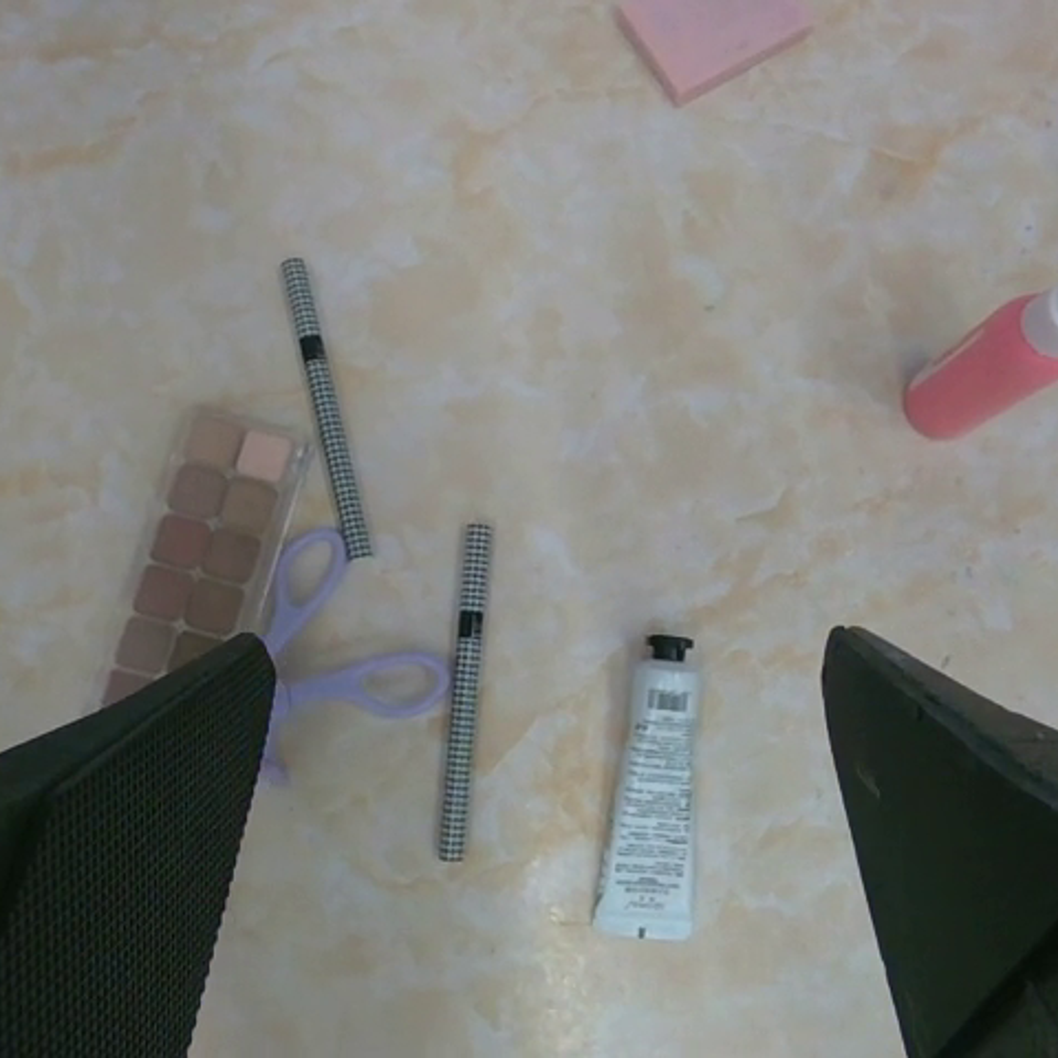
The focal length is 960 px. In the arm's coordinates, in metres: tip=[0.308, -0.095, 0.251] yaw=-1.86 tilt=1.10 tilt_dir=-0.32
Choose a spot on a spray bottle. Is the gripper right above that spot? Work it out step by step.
Spray bottle: pixel (986, 371)
Going straight down, the gripper lands at: (515, 715)
Offset right in the picture ≈ 0.169 m
Offset up in the picture ≈ 0.120 m
Picture right, in the arm's axes = (cos(yaw), sin(yaw)) = (cos(-1.86), sin(-1.86)) = (-0.285, -0.958)
Picture up, in the arm's axes = (-sin(yaw), cos(yaw)) = (0.958, -0.285)
Move = offset right × picture right + offset up × picture up = 0.169 × (-0.285, -0.958) + 0.120 × (0.958, -0.285) = (0.067, -0.196) m
New position = tip + move = (0.308, -0.095) + (0.067, -0.196) = (0.375, -0.291) m
Length of the move = √(0.067² + (-0.196)²) = 0.207 m
Lined up (within 0.02 m)? 0.207 ≥ 0.02, so no
